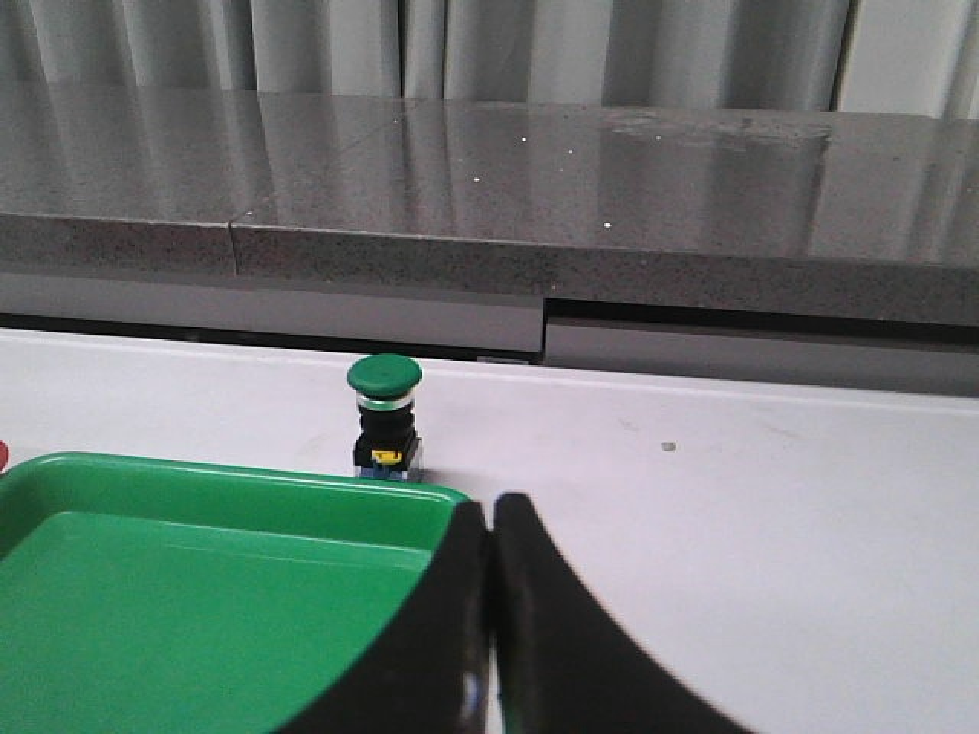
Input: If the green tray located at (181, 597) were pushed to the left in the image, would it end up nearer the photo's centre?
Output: no
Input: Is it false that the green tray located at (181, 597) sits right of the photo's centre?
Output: yes
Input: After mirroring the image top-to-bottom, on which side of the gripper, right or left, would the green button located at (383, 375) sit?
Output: left
